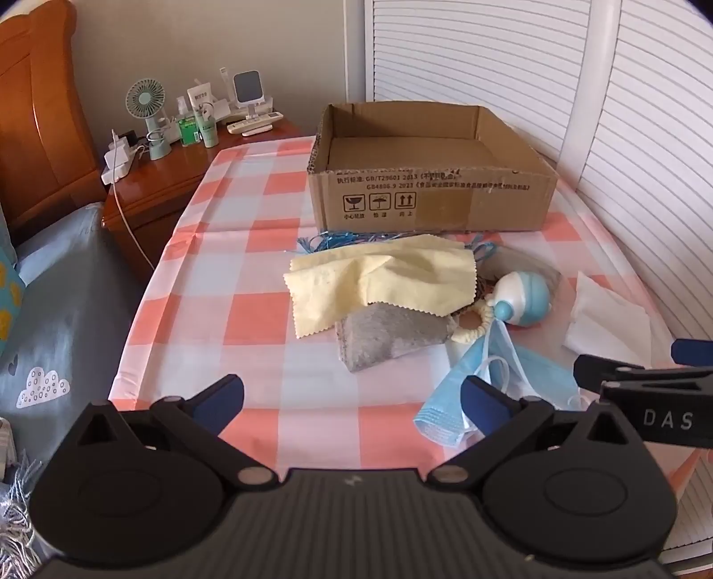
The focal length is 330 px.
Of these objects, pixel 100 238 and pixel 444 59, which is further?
pixel 444 59

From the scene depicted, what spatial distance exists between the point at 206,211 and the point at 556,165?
55.0 cm

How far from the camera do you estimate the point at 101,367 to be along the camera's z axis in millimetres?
401

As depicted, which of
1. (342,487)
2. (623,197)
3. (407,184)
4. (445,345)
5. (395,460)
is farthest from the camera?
(623,197)

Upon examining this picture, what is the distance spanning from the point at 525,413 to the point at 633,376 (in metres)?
0.076

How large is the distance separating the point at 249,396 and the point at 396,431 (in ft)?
0.360

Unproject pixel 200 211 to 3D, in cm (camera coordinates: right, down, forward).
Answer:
(-19.3, -11.4, 38.2)

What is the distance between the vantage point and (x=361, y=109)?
1.468 ft

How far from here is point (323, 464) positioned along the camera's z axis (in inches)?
7.82

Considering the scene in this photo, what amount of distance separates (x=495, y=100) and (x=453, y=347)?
0.582 metres

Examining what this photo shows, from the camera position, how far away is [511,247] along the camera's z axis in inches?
12.83

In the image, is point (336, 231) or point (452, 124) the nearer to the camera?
point (336, 231)

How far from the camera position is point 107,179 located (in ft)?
1.973

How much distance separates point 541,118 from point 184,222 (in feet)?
2.024

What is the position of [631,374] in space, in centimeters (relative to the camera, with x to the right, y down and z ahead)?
(12.0, 3.2, 10.2)

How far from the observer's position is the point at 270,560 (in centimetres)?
3.7

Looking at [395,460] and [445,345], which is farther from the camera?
[445,345]

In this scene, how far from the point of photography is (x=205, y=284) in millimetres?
307

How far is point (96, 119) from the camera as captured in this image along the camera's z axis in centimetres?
63.4

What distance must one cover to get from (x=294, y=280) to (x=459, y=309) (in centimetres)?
14.1

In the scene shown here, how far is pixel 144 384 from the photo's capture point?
23.4cm

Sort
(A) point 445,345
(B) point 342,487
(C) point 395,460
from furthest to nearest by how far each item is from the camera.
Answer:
(A) point 445,345 → (C) point 395,460 → (B) point 342,487

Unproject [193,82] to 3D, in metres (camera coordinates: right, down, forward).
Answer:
(-0.462, -0.635, 0.729)
